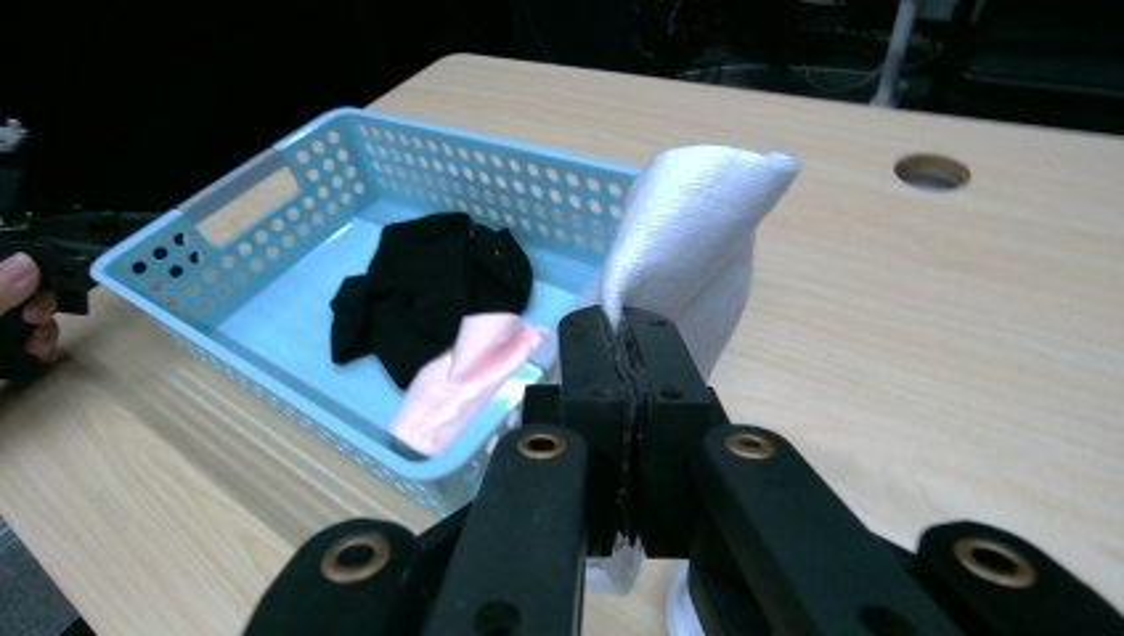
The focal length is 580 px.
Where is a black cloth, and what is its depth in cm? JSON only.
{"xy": [451, 271], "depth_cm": 38.1}
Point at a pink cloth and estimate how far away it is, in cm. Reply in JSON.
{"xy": [454, 385], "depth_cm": 32.2}
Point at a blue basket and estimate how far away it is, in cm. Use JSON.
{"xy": [237, 292], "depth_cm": 41.5}
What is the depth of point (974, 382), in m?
0.299
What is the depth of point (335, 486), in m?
0.311
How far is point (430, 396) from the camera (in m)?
0.320
